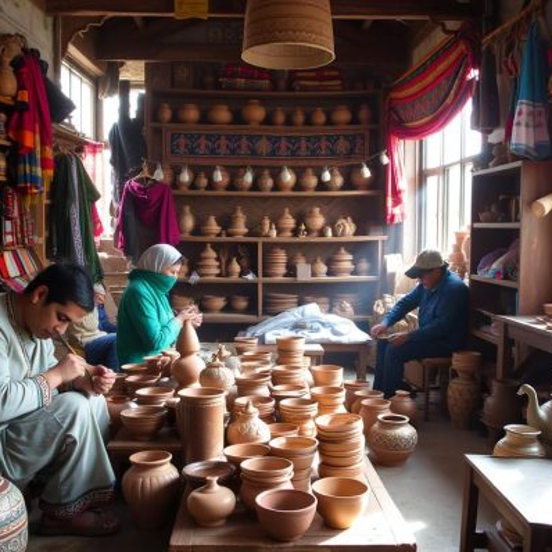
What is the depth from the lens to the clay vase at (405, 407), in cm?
418.4
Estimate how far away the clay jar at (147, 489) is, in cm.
271.5
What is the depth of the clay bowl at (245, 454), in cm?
247.5
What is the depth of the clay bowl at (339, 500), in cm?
209.2
